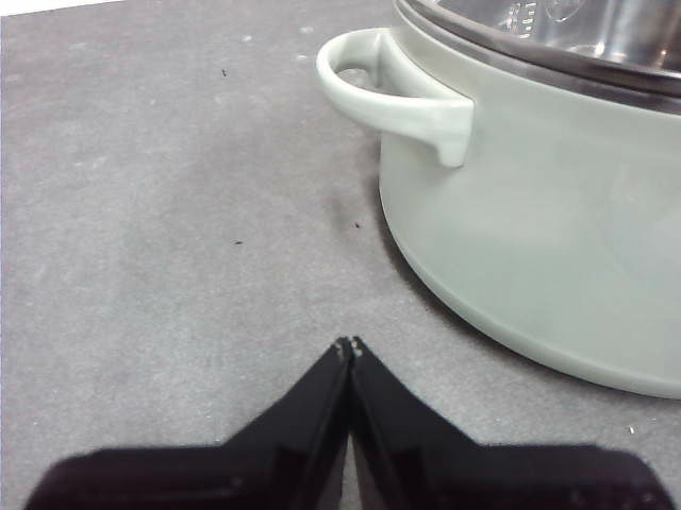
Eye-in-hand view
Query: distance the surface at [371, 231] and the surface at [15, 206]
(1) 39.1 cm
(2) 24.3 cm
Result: 2
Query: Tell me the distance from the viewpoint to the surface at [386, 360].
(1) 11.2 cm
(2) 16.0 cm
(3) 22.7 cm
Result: 3
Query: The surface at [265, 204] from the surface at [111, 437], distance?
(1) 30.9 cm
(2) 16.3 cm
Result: 2
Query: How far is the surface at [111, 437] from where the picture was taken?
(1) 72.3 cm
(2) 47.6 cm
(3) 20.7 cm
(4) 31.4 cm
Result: 3
